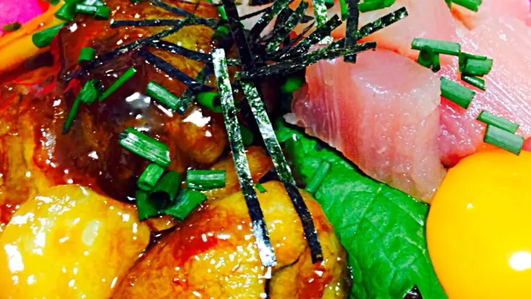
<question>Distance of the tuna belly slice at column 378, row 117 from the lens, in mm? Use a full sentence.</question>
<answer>The depth of the tuna belly slice at column 378, row 117 is 134 millimeters.</answer>
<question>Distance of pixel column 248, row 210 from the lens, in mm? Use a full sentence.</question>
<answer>The depth of pixel column 248, row 210 is 126 millimeters.</answer>
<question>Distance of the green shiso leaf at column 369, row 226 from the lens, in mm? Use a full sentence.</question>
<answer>The depth of the green shiso leaf at column 369, row 226 is 139 millimeters.</answer>
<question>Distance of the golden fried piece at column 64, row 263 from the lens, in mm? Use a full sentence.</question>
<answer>The depth of the golden fried piece at column 64, row 263 is 123 millimeters.</answer>
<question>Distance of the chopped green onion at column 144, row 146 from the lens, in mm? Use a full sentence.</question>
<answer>The depth of the chopped green onion at column 144, row 146 is 128 millimeters.</answer>
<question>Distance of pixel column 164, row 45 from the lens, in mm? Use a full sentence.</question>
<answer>The depth of pixel column 164, row 45 is 137 millimeters.</answer>
